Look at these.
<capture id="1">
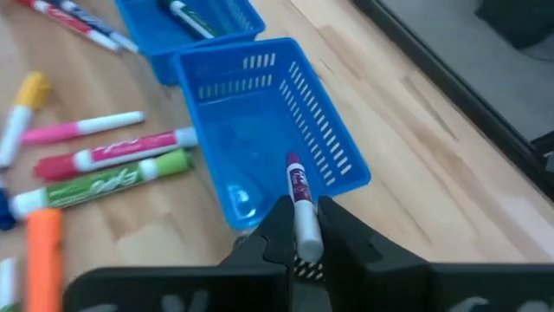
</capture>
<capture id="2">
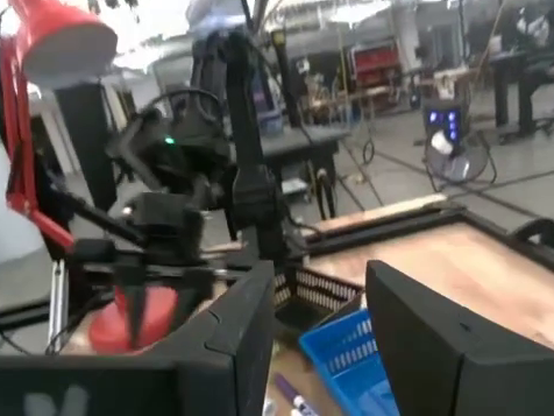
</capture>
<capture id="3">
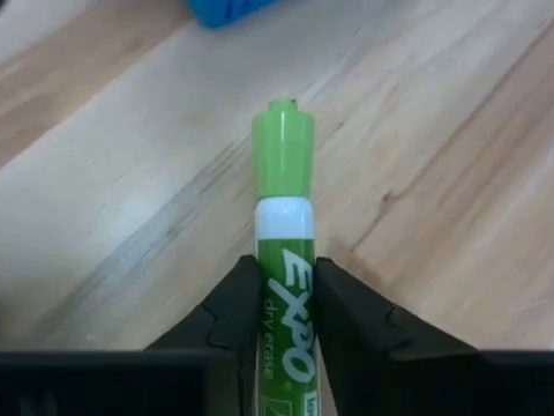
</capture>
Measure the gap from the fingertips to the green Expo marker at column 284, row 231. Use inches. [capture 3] ~0.7 in
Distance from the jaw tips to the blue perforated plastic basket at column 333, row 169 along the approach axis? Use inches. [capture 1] ~5.3 in
